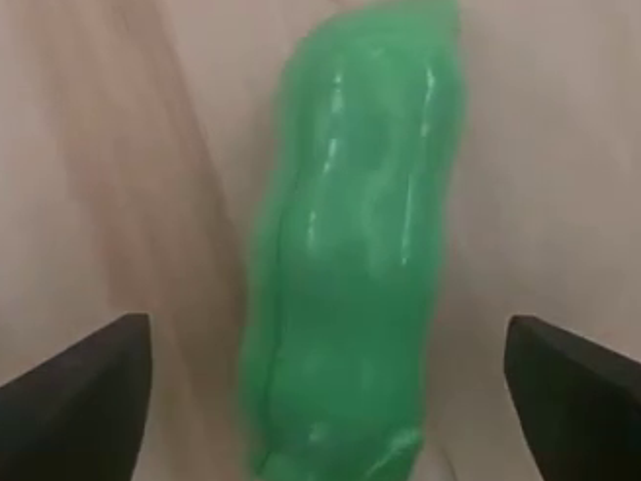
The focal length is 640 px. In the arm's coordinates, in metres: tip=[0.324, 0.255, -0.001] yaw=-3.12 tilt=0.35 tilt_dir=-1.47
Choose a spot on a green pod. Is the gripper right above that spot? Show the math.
Green pod: pixel (348, 261)
Spot straight below the gripper: (345, 341)
Error right in the image ~ -0.001 m
Error up in the image ~ 0.015 m
Image right, in the arm's axes = (cos(yaw), sin(yaw)) = (cos(-3.12), sin(-3.12)) = (-1.000, -0.022)
Image up, in the arm's axes = (-sin(yaw), cos(yaw)) = (0.022, -1.000)
Move = error right * image right + error up * image up = -0.001 * (-1.000, -0.022) + 0.015 * (0.022, -1.000) = (0.001, -0.015) m
New position = tip + move = (0.324, 0.255) + (0.001, -0.015) = (0.325, 0.240) m
Length of the move = sqrt(0.001**2 + (-0.015)**2) = 0.015 m
Lined up (within 0.02 m)? 0.015 < 0.02, so yes
